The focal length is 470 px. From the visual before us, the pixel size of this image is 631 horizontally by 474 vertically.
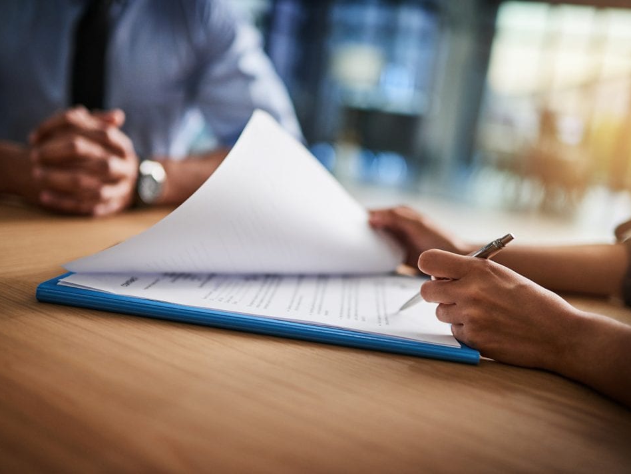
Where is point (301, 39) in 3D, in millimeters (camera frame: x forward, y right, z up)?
(9938, -303, 4173)

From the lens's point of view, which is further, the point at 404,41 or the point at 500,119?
the point at 404,41

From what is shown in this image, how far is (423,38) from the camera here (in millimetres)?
9439

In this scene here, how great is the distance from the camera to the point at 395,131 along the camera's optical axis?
852 cm

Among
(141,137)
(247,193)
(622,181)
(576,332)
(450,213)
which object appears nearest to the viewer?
(576,332)

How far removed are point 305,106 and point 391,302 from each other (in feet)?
31.5

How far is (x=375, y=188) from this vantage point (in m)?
7.38

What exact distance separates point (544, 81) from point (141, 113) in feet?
26.8

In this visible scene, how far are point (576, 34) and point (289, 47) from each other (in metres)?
5.30

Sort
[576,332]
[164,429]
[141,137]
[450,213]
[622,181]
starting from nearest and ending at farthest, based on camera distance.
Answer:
[164,429], [576,332], [141,137], [450,213], [622,181]

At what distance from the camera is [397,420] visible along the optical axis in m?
0.29

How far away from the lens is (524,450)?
0.89ft

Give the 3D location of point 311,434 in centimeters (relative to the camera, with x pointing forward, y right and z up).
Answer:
(26, 0, -11)

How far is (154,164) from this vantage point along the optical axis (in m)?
0.83

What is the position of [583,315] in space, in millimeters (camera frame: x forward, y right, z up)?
(386, 221, -65)

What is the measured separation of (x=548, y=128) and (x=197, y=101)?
6466 millimetres

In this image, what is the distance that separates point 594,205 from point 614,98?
165 cm

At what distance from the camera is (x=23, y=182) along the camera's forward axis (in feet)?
2.56

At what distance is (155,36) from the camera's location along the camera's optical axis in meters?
1.05

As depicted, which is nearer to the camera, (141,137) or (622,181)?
(141,137)

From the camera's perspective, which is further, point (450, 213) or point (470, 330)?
point (450, 213)

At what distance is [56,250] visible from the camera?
0.56 m

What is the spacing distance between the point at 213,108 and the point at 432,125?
767 cm
